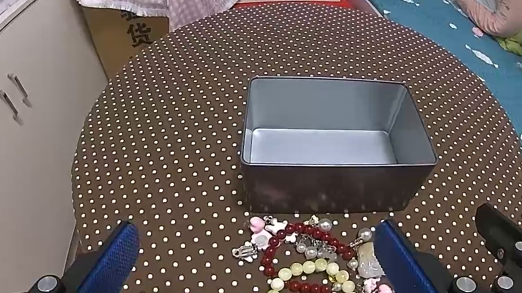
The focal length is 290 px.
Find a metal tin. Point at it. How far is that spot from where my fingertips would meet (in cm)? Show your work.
Where the fingertips would meet: at (259, 218), depth ≈ 13.1 cm
Metal tin: at (324, 146), depth ≈ 28.1 cm
Ahead = object depth - fingertip depth = 28.1 - 13.1 = 15.0 cm
Right of the fingertips ≈ 6.3 cm
Down from the fingertips ≈ -3.1 cm
Distance = sqrt(ahead^2 + right^2 + down^2) = sqrt(15.0^2 + 6.3^2 + (-3.1)^2) = 16.6 cm
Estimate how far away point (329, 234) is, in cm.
22.0
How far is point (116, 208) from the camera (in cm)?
24.3
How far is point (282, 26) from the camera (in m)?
0.444
